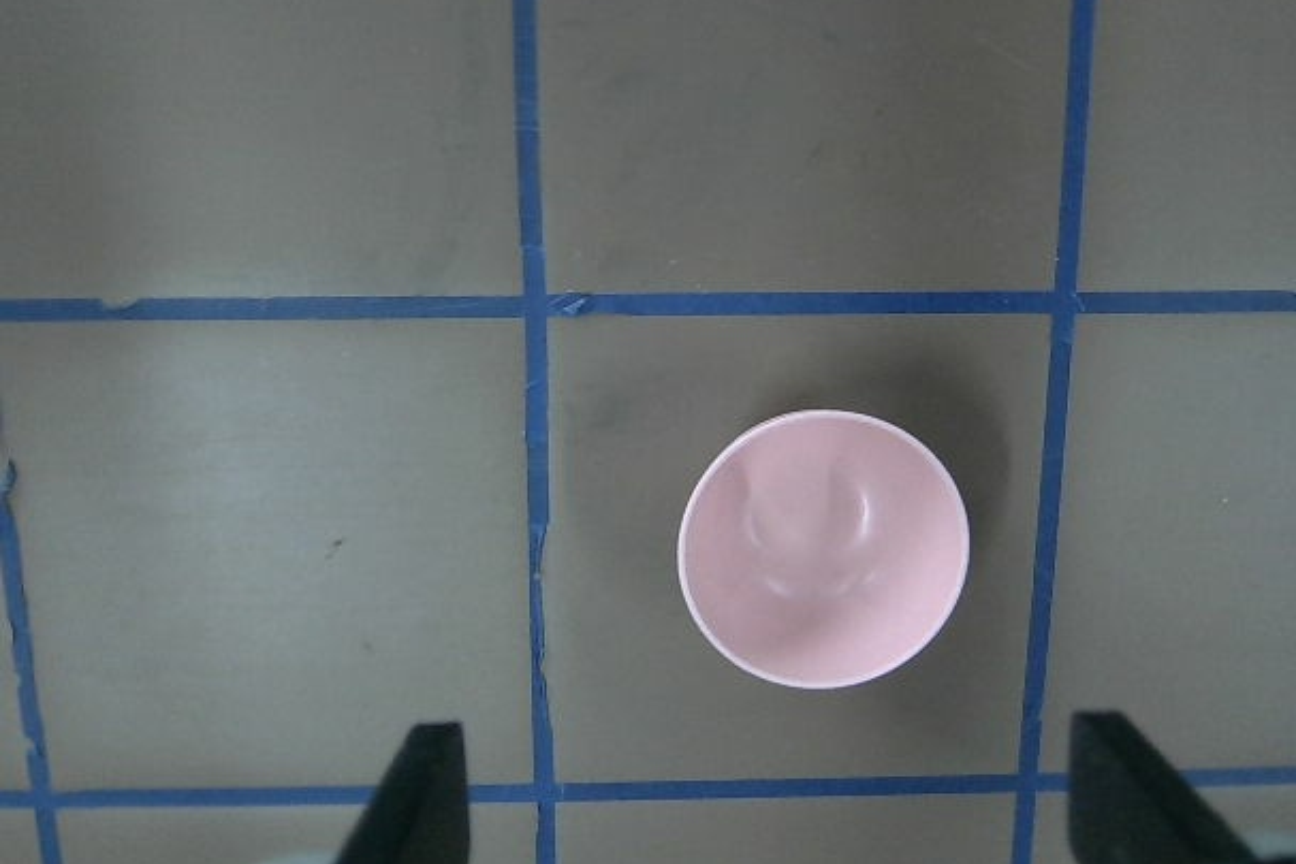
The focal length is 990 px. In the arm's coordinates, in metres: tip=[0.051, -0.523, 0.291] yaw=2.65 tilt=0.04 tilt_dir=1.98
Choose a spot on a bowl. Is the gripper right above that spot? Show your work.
Bowl: at (823, 534)
Going straight down, the gripper lands at: (700, 428)
Error right in the image ≈ 0.056 m
Error up in the image ≈ -0.052 m
Image right, in the arm's axes = (cos(yaw), sin(yaw)) = (cos(2.65), sin(2.65)) = (-0.882, 0.472)
Image up, in the arm's axes = (-sin(yaw), cos(yaw)) = (-0.472, -0.882)
Move = error right × image right + error up × image up = 0.056 × (-0.882, 0.472) + (-0.052) × (-0.472, -0.882) = (-0.025, 0.072) m
Target = tip + move = (0.051, -0.523) + (-0.025, 0.072) = (0.026, -0.451) m
Length of the move = √((-0.025)² + 0.072²) = 0.076 m
Lined up (within 0.02 m)? 0.076 ≥ 0.02, so no
